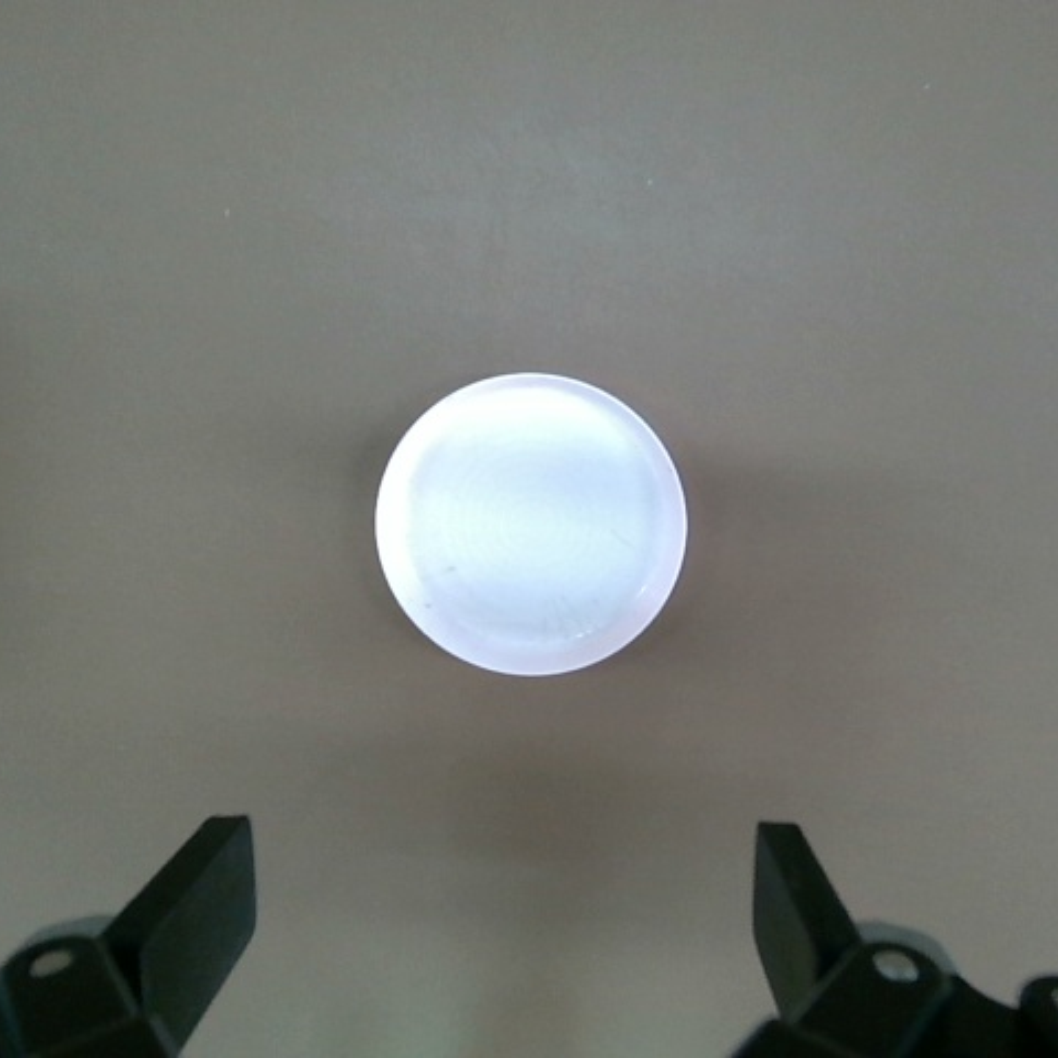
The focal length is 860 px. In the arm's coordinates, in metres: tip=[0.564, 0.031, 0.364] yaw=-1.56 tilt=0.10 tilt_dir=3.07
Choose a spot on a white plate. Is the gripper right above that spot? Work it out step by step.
White plate: at (532, 508)
Where the gripper would land: (549, 504)
Gap right in the picture: about -0.010 m
Gap up in the picture: about -0.003 m
Picture right, in the arm's axes = (cos(yaw), sin(yaw)) = (cos(-1.56), sin(-1.56)) = (0.011, -1.000)
Picture up, in the arm's axes = (-sin(yaw), cos(yaw)) = (1.000, 0.011)
Move = gap right * picture right + gap up * picture up = -0.010 * (0.011, -1.000) + (-0.003) * (1.000, 0.011) = (-0.003, 0.010) m
New position = tip + move = (0.564, 0.031) + (-0.003, 0.010) = (0.561, 0.041) m
Distance to move = sqrt((-0.003)^2 + 0.010^2) = 0.010 m
Lined up (within 0.02 m)? 0.010 < 0.02, so yes
